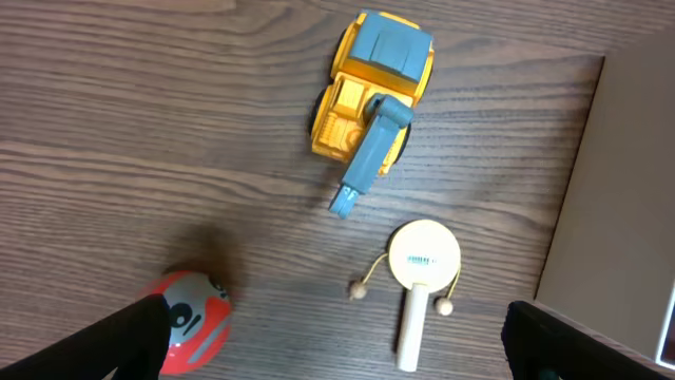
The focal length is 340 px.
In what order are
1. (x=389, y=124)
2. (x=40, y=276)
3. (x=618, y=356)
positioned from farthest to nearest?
(x=40, y=276) > (x=389, y=124) > (x=618, y=356)

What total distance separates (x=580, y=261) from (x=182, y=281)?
0.821 ft

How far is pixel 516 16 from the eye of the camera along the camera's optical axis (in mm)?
252

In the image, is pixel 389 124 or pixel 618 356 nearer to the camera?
pixel 618 356

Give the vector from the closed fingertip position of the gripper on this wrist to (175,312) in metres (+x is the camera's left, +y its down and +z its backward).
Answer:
(0.088, 0.032, -0.089)

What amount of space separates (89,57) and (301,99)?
0.15 metres

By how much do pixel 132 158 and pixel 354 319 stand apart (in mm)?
193

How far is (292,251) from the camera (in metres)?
0.24

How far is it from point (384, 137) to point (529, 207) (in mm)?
151

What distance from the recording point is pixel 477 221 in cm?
25.0

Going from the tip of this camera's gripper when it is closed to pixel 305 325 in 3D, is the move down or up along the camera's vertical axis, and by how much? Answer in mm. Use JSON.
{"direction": "down", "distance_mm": 62}

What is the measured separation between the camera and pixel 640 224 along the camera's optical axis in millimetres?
185

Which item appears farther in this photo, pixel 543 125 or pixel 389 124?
pixel 543 125

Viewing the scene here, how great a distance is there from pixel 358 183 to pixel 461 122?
4.91 inches

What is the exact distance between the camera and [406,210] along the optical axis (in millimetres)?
247

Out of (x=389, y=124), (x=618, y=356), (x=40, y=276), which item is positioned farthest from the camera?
(x=40, y=276)

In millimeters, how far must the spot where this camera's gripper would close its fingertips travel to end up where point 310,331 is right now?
163

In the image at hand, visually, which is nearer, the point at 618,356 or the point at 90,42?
the point at 618,356

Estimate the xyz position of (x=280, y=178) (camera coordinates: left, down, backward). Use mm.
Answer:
(42, -9, -243)

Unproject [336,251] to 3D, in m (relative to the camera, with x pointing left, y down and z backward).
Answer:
(0.002, 0.043, -0.244)

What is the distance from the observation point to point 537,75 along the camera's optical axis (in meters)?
0.25

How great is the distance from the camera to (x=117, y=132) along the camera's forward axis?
0.24 meters

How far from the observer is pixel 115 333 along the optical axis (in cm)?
7.3

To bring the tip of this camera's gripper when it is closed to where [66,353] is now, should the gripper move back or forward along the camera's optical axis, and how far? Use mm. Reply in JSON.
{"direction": "back", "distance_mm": 33}

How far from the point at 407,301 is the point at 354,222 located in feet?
0.22

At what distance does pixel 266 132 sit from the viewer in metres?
0.24

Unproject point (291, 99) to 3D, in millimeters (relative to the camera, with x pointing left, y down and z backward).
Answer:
(34, -65, -244)
